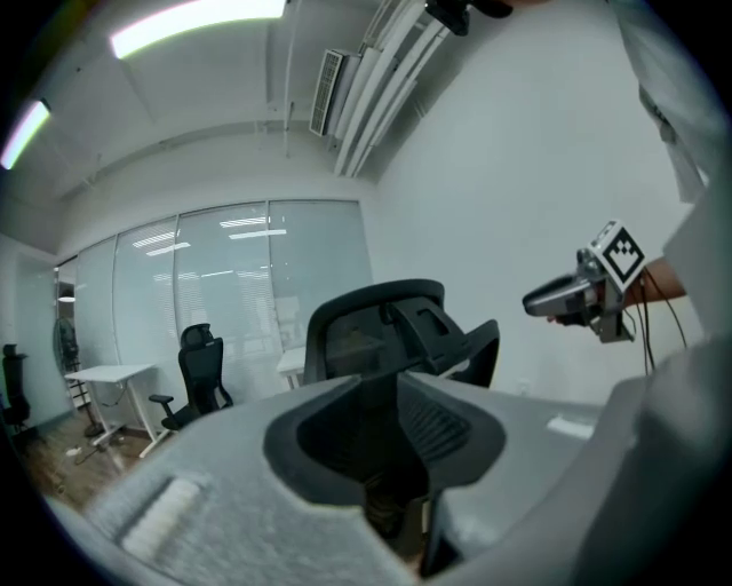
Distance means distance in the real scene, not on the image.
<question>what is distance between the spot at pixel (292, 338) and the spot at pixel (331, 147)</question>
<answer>2.50 m</answer>
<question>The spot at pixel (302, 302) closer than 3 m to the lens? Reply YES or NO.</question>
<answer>YES</answer>
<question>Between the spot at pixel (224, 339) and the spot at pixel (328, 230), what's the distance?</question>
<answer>1.58 m</answer>
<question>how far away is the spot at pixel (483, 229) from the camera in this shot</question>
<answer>0.97 m</answer>
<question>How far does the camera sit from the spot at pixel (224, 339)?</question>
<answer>1.36 m</answer>
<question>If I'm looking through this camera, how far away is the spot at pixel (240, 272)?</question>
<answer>1.47 m</answer>
